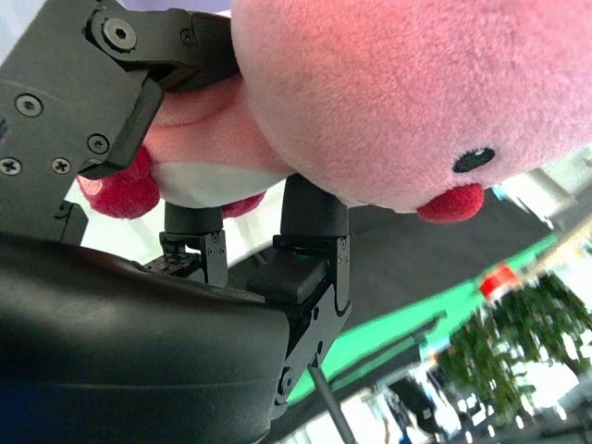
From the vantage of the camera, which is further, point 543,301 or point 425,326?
point 543,301

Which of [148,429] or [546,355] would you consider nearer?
[148,429]

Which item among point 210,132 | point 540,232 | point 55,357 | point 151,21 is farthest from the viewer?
point 540,232

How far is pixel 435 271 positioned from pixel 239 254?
52.1 centimetres

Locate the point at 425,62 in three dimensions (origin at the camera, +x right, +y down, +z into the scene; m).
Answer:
(0.024, -0.031, 0.068)

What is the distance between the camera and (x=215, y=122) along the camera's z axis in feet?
0.326

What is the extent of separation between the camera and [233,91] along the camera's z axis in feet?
0.318

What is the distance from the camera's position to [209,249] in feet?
0.455

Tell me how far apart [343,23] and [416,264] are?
797 mm

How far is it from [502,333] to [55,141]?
408.2 cm

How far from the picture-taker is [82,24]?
0.067 m

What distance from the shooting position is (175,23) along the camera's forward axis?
8.0 cm

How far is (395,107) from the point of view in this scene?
0.241 ft

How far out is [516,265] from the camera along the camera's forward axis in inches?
34.30

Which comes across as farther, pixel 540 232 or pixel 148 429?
pixel 540 232

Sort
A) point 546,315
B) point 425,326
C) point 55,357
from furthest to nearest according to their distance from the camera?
point 546,315
point 425,326
point 55,357

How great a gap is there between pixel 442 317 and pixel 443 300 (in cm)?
19.3

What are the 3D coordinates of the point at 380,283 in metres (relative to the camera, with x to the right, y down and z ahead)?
(0.176, 0.127, 0.785)

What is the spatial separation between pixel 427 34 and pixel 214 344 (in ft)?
0.227

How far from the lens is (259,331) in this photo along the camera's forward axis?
77 mm

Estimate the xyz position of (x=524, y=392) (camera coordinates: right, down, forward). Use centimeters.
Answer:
(203.0, 151.4, 324.6)

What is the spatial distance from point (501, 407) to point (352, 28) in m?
4.017

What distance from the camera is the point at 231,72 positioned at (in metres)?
0.094
